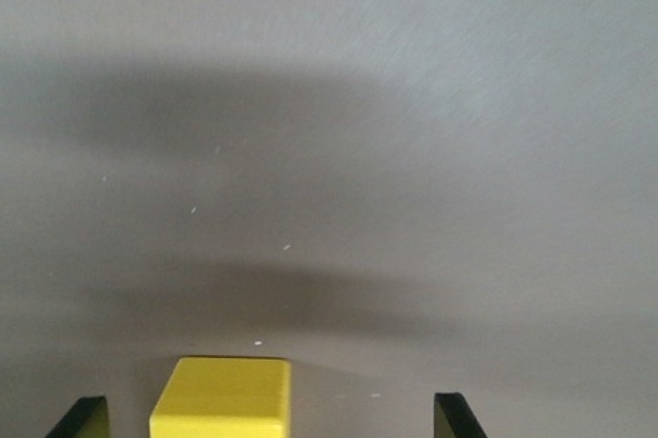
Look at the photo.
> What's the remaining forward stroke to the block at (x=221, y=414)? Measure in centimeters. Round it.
4 cm
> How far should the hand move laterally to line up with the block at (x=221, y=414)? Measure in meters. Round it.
Left by 0.02 m
